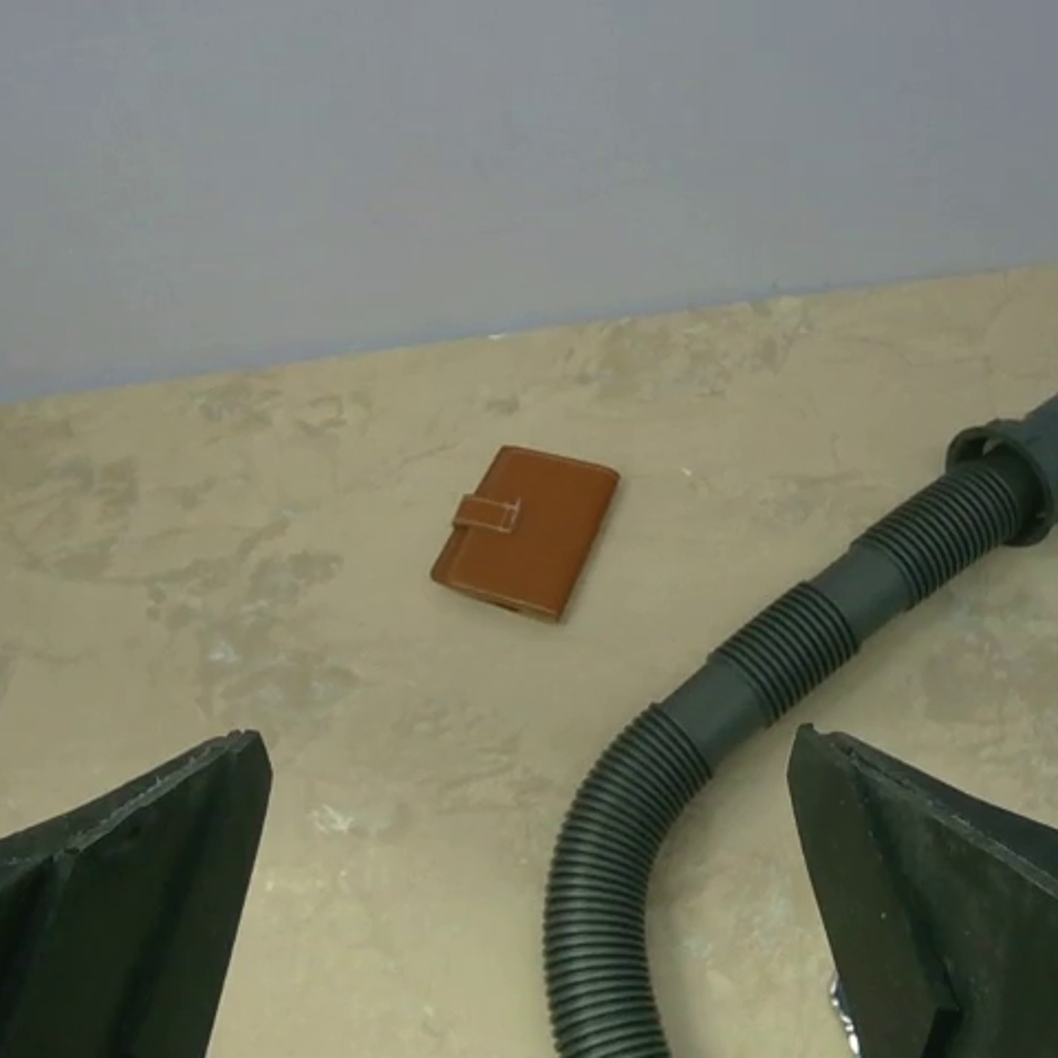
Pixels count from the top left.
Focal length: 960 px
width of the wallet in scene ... 84 millimetres
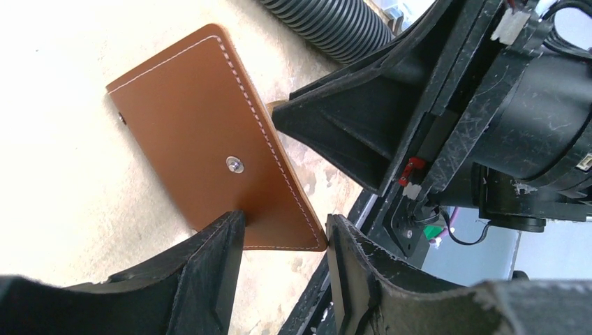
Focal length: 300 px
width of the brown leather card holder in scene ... 101 millimetres
